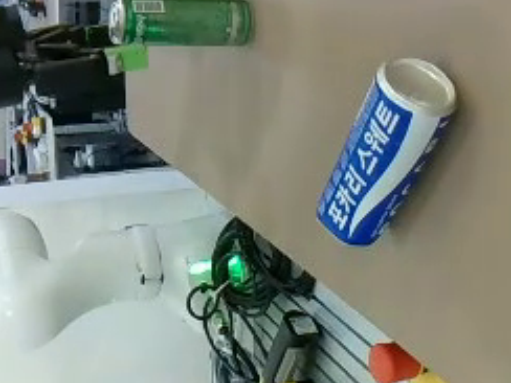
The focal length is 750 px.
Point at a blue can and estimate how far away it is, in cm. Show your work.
Location: (386, 151)
Edge pixels: (350, 134), (421, 170)
Apparent size = sqrt((421 - 350)^2 + (170 - 134)^2) = 80 px
Real size ≈ 5.2 cm
Distance = focal length * real size / apparent size = 750 * 5.2 / 80 = 48.8 cm
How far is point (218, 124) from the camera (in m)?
0.854
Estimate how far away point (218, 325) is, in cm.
116.4
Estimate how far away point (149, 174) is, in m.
2.465
